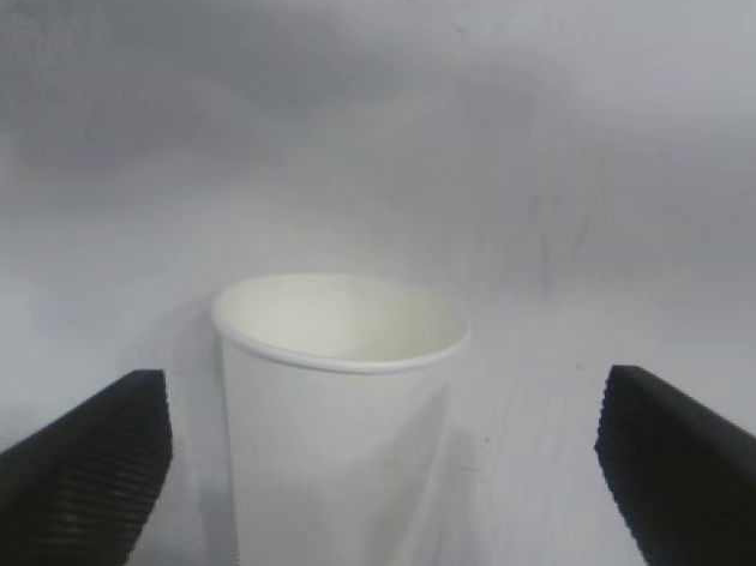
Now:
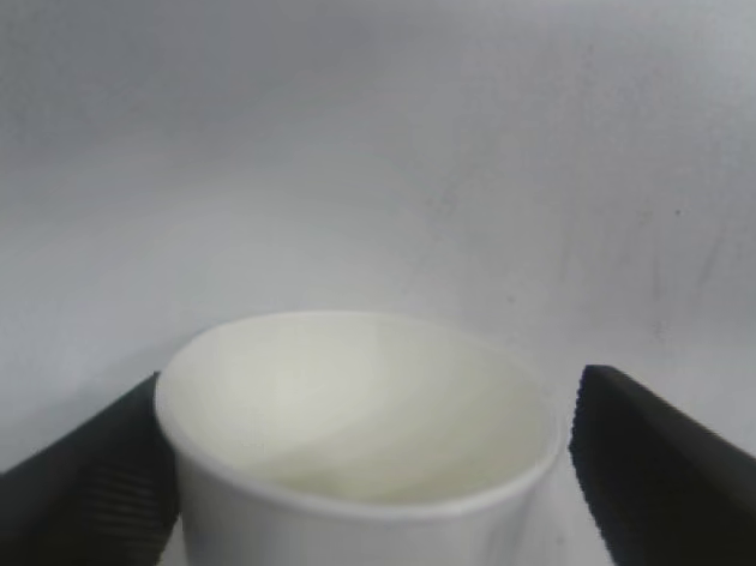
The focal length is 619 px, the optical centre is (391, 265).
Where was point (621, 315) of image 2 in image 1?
[523, 287]
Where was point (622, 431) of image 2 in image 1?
on the gripper
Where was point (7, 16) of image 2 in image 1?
[99, 85]
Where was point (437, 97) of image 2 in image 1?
[392, 138]
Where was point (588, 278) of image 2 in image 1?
[499, 261]
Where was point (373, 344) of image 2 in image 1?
[351, 309]
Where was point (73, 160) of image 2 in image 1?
[143, 182]
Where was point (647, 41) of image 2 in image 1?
[533, 99]
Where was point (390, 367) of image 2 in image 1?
[363, 325]
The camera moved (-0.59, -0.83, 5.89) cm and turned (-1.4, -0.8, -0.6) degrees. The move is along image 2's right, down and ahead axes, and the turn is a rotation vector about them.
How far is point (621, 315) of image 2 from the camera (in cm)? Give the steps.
In image 1: (523, 287)
Lens distortion: small
Without the rotation = (523, 287) rotated by (1.4, 0.8, 0.6) degrees = (532, 273)
Parallax in x = 532 - 621 = -89 px
Pixels from centre = 532 - 391 = 141 px
Depth = (focal length * move right - pixels from centre * move ahead) / parallax = (619 * (-0.59) - 141 * 5.89) / (-89) = (-365.21 - 830.49) / (-89) = -1195.7 / (-89) = 13.4 cm
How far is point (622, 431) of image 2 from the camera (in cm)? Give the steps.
In image 1: it moves with the camera, so can't triangulate
Estimated depth ≈ 10.3 cm
